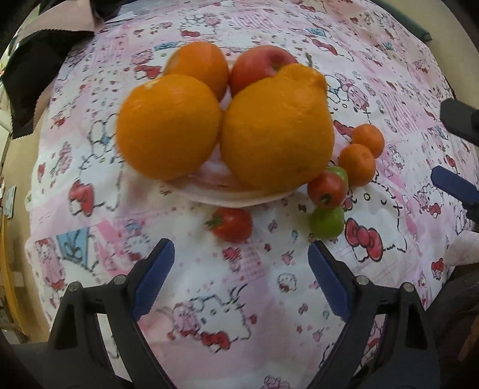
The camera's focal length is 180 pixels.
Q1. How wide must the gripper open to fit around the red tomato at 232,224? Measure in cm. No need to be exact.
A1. 3 centimeters

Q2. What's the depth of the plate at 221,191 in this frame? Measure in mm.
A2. 148 millimeters

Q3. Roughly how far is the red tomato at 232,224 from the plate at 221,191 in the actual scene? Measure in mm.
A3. 31 millimeters

